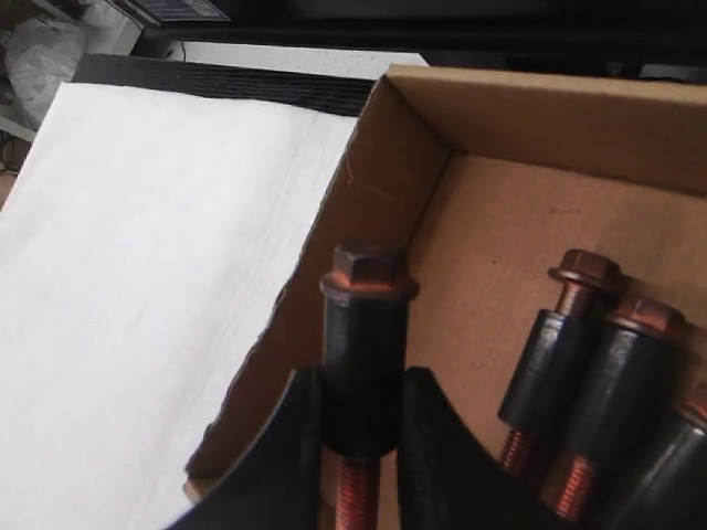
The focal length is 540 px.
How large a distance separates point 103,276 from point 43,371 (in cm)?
7.3

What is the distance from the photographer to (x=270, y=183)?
27.8 centimetres

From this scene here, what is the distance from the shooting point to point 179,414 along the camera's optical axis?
0.260 metres

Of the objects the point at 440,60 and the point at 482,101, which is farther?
the point at 440,60

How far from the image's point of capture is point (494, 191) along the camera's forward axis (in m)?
0.196

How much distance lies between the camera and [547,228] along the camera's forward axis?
0.589 ft

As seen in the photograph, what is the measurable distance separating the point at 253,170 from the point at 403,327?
20.4 cm

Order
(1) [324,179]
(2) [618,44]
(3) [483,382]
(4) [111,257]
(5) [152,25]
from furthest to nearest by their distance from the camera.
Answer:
(5) [152,25] → (4) [111,257] → (1) [324,179] → (2) [618,44] → (3) [483,382]

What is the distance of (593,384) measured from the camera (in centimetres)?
13.9

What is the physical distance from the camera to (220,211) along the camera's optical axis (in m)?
0.296

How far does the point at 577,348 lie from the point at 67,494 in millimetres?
281

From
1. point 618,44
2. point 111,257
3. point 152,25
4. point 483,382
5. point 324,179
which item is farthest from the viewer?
point 152,25

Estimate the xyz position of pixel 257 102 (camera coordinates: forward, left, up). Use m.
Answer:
(0.309, 0.058, 0.079)

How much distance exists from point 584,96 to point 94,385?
0.298 m

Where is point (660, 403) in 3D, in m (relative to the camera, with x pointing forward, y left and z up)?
(0.139, -0.076, -0.041)

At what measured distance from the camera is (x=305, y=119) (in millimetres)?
277

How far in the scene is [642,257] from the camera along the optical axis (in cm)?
15.9

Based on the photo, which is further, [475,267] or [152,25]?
[152,25]

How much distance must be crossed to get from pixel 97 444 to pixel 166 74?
26.5 cm

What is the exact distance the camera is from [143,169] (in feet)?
1.204

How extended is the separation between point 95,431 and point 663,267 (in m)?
0.286

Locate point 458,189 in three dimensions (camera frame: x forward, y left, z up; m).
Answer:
(0.206, -0.037, 0.020)

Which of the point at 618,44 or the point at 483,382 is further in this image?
the point at 618,44
